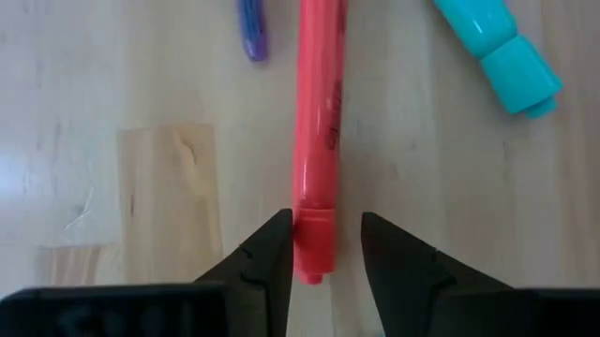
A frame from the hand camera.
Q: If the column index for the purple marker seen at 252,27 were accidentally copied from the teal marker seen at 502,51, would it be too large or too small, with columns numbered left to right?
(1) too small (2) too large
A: 2
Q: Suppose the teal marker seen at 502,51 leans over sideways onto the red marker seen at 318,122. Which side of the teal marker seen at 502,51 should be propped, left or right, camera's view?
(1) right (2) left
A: 2
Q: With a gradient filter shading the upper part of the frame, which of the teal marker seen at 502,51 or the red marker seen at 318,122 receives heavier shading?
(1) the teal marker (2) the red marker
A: 1
